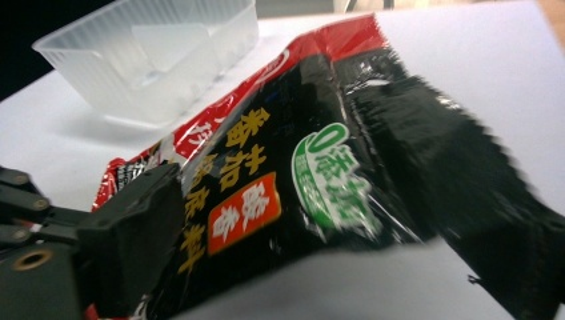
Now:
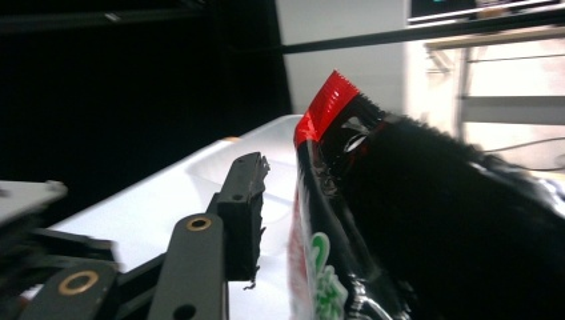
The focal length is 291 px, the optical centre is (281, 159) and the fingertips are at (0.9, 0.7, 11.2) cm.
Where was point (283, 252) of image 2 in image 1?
[177, 123]
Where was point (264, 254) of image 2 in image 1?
[155, 126]
